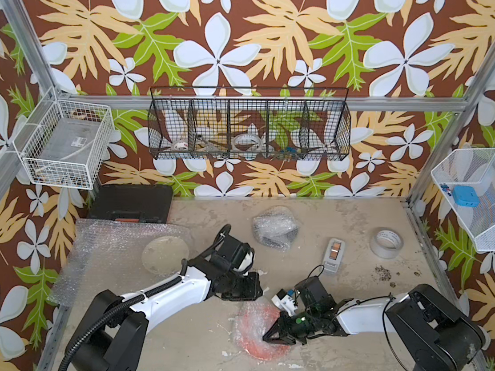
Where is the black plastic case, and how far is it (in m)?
(140, 203), 1.210 m
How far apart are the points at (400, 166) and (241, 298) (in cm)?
77.7
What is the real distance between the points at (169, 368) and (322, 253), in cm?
57.3
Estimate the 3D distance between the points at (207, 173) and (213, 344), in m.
0.597
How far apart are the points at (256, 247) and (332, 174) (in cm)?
39.9
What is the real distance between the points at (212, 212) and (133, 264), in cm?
33.2
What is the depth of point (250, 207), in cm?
120.6
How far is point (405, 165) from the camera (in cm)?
115.3
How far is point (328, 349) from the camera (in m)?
0.879
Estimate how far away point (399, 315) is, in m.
0.512
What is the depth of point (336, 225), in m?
1.148
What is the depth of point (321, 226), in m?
1.138
